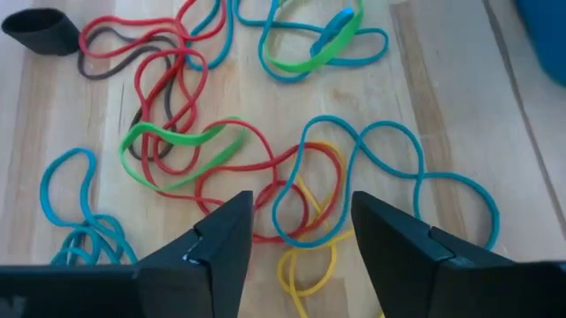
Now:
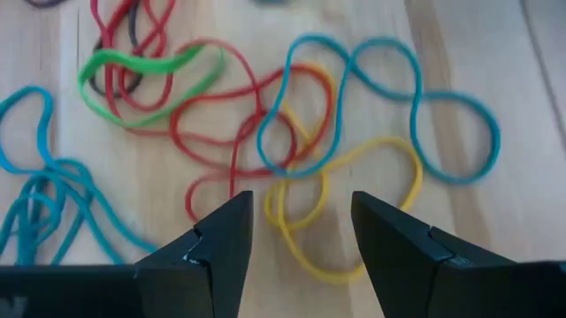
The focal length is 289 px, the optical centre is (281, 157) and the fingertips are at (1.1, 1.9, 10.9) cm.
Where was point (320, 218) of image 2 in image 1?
[327, 287]
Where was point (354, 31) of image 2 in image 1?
[362, 113]
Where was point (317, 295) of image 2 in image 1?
out of view
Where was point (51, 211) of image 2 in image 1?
[87, 263]
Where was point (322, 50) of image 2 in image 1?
[333, 131]
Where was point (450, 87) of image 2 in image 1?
[451, 167]
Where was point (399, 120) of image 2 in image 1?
[403, 197]
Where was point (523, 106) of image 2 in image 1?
[520, 190]
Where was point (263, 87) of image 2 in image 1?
[279, 162]
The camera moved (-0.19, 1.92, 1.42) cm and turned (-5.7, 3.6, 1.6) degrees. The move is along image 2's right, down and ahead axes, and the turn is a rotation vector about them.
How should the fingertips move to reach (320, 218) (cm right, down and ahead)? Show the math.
In image 1: (327, 287)
Lens distortion: small
Without the rotation = (327, 287) rotated by (5.7, -3.6, -1.6) degrees = (310, 252)
Shift in y = 252 - 218 = 34 px
Pixels from centre = 252 - 157 = 95 px
Depth = (focal length * move down - pixels from centre * move ahead) / shift = (289 * 1.92 - 95 * 1.42) / 34 = (554.88 - 134.9) / 34 = 419.98 / 34 = 12.4 cm
Right of the camera = (x - centre x) * depth / focal length = (320 - 281) * 12.4 / 289 = 1.7 cm
Down from the camera = (y - centre y) * depth / focal length = (218 - 157) * 12.4 / 289 = 2.6 cm
Offset = (right, down, depth) - fingertips = (1.7, 2.6, 12.4) - (1.1, 1.9, 10.9) = (0.6, 0.7, 1.5) cm
Between the fingers? maybe
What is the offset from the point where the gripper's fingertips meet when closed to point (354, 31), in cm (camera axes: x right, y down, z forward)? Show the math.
In image 1: (362, 113)
Lens distortion: small
Without the rotation = (362, 113) rotated by (5.7, -3.6, -1.6) degrees = (343, 82)
Shift in y = 82 - 31 = 51 px
Pixels from centre = 82 - 157 = -75 px
Depth = (focal length * move down - pixels from centre * move ahead) / shift = (289 * 1.92 - (-75) * 1.42) / 51 = (554.88 - (-106.5)) / 51 = 661.38 / 51 = 13.0 cm
Right of the camera = (x - centre x) * depth / focal length = (354 - 281) * 13.0 / 289 = 3.3 cm
Down from the camera = (y - centre y) * depth / focal length = (31 - 157) * 13.0 / 289 = -5.7 cm
Offset = (right, down, depth) - fingertips = (3.3, -5.7, 13.0) - (1.1, 1.9, 10.9) = (2.2, -7.6, 2.1) cm
Between the fingers? no
